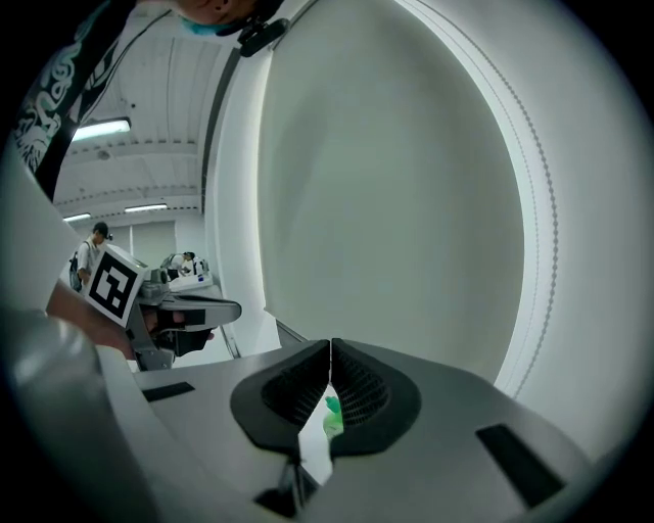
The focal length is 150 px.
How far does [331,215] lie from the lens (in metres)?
0.31

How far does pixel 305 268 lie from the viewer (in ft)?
1.35

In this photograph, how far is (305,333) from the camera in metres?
0.47

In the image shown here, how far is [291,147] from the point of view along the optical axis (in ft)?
1.29

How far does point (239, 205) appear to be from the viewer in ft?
1.94

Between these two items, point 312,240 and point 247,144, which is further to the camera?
point 247,144

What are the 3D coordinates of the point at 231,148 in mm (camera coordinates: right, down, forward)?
(-431, -503, 530)

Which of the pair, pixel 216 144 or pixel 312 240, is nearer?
pixel 312 240

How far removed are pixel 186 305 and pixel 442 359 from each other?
344mm

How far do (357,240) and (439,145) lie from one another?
19.6 centimetres

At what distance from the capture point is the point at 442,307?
179mm

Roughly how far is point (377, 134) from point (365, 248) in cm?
20.0

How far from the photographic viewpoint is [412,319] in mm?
215

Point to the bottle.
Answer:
(332, 417)

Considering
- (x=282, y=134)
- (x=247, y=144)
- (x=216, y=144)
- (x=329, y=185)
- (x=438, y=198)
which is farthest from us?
(x=216, y=144)

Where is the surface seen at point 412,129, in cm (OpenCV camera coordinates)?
(12.3, -19.6, 17.0)

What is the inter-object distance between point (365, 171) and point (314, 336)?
0.44 metres

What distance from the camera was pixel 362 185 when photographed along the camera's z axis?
0.25 metres
